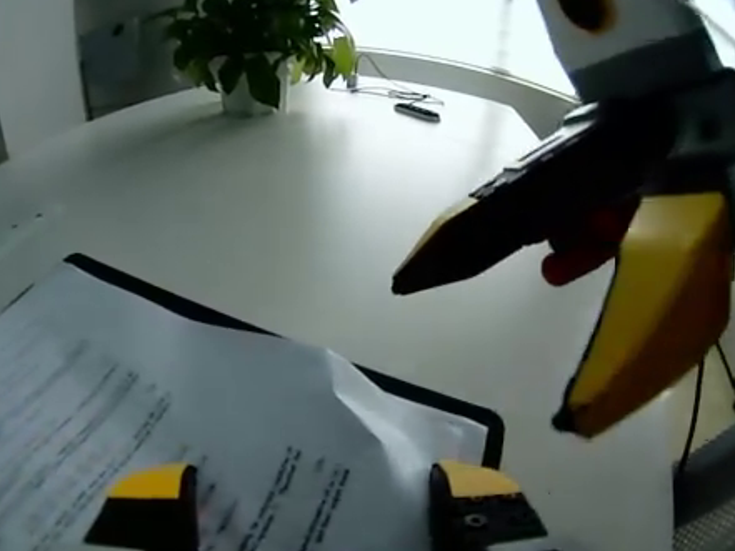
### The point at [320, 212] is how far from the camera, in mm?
It's 294 millimetres away.

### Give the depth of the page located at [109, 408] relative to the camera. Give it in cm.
About 11.5 centimetres from the camera.

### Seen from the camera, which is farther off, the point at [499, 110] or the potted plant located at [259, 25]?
The point at [499, 110] is further away.

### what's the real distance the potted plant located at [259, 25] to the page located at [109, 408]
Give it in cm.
My estimate is 60.1 centimetres.

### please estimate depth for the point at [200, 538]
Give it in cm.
I'd estimate 8.3 centimetres.

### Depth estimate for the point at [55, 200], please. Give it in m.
Roughly 0.292 metres.

